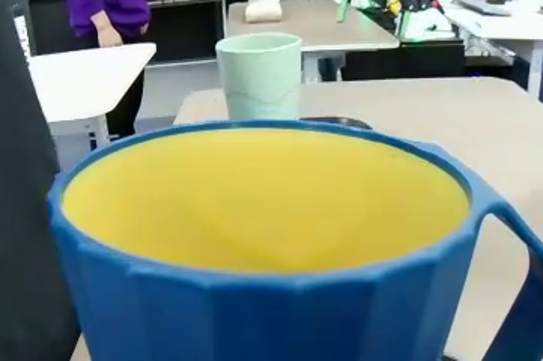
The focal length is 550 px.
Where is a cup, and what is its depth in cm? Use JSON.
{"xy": [259, 65], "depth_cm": 51.3}
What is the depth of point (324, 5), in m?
2.56
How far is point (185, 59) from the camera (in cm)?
451.3
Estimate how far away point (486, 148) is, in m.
0.66
